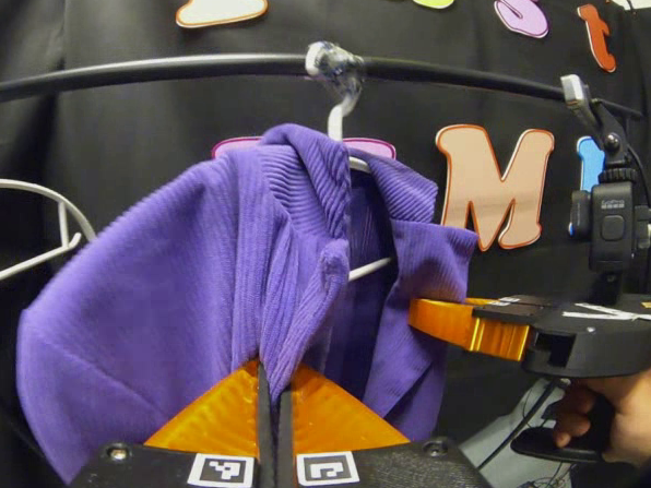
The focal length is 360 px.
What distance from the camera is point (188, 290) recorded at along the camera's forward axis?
0.146 meters

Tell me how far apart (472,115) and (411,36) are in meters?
0.204

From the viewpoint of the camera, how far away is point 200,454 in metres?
0.069

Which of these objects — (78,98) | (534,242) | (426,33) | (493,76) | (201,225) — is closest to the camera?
(201,225)

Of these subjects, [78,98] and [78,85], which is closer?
[78,85]

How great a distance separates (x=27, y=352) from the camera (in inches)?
3.77

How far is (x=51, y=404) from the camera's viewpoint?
0.094 meters

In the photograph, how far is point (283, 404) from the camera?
0.109m

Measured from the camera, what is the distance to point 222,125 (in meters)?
0.529

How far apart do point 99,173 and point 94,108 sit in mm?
133

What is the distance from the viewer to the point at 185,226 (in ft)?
0.466

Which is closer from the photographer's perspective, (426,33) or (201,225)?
(201,225)

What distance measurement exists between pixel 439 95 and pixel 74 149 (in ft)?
2.193

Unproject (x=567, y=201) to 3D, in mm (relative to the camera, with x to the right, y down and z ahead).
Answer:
(577, -88, 677)

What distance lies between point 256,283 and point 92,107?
560mm

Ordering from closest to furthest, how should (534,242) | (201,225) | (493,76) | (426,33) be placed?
(201,225), (493,76), (426,33), (534,242)

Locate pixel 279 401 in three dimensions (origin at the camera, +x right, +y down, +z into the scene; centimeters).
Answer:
(-1.4, 6.5, 11.4)

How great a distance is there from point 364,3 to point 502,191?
0.487 meters

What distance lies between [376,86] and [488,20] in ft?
1.149

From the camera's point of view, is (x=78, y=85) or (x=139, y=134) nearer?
(x=78, y=85)

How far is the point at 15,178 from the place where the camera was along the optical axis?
1.257 feet

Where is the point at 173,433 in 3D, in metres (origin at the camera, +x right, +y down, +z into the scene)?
(-0.041, 0.065, 0.081)

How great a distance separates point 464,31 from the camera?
1.773ft
